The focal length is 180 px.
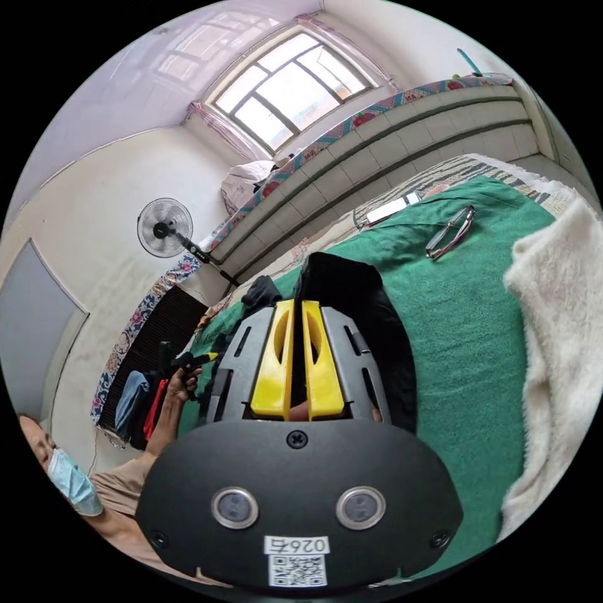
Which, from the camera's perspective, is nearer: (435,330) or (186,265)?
(435,330)

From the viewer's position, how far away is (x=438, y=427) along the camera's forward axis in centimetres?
14.0

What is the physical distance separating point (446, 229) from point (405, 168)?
42.13 inches

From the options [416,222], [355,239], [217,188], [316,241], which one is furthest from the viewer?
[217,188]

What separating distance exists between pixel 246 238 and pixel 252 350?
164.2 cm

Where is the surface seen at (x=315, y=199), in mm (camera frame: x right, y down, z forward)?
(91, -778, 1188)

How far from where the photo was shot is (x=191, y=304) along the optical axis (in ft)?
4.655

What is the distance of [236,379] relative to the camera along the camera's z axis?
0.067 meters

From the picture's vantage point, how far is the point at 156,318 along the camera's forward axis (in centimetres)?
114.2

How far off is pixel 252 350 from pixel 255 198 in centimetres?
146.1

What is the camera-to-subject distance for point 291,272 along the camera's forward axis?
62.8 cm

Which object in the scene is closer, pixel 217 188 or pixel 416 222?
pixel 416 222

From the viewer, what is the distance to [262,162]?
7.381 feet

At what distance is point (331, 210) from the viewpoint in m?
1.232

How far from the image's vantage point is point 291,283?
0.582m

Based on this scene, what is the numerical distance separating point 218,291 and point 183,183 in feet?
5.362

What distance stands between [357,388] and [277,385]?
0.032m

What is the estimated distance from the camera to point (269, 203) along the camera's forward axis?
49.17 inches

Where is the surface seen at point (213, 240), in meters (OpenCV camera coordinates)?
(-0.884, -0.618, 1.540)

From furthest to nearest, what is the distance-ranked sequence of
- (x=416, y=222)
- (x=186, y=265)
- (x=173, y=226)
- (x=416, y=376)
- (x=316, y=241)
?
1. (x=186, y=265)
2. (x=173, y=226)
3. (x=316, y=241)
4. (x=416, y=222)
5. (x=416, y=376)

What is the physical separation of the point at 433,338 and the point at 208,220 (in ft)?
8.205

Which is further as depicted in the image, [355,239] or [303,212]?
[303,212]

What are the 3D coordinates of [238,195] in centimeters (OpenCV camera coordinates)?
(-87.8, -146.7, 203.9)
